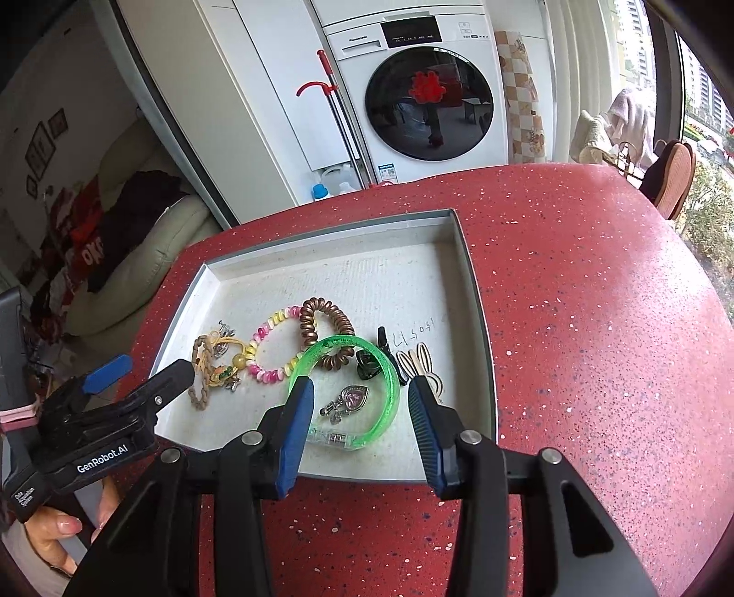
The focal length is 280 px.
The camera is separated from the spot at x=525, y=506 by 5.7 centimeters.
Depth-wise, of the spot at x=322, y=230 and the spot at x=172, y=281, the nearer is the spot at x=322, y=230.
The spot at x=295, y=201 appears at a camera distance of 94.0 centimeters.
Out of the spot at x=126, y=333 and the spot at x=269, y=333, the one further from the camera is the spot at x=126, y=333.
